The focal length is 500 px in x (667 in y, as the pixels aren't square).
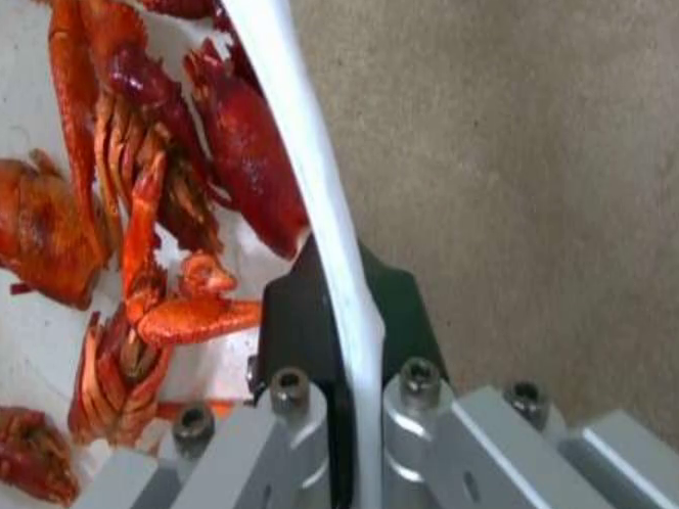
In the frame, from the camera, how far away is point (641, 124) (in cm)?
62.0

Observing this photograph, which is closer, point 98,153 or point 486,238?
point 98,153

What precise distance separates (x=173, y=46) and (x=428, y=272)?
631mm

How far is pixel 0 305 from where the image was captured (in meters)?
0.192

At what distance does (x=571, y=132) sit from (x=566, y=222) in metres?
0.087

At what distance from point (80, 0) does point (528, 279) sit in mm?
652

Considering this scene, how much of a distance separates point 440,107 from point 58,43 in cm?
61.9

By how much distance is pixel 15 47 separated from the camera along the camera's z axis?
0.170m

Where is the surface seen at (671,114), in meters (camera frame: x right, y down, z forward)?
(0.381, -0.122, 0.607)

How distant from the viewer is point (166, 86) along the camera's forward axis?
0.154 meters

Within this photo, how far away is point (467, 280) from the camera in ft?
2.426

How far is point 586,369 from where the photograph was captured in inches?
27.57

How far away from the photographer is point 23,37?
16.9 centimetres

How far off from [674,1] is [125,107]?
2.134 feet

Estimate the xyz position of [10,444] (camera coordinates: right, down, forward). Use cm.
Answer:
(-13.5, 5.9, 19.4)

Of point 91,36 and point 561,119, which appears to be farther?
point 561,119

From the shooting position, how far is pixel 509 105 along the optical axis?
678 millimetres

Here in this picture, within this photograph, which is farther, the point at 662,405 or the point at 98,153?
the point at 662,405

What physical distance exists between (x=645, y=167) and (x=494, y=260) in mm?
195

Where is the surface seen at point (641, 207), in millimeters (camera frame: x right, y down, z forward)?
(362, -43, 635)

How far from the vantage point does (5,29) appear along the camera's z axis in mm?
168
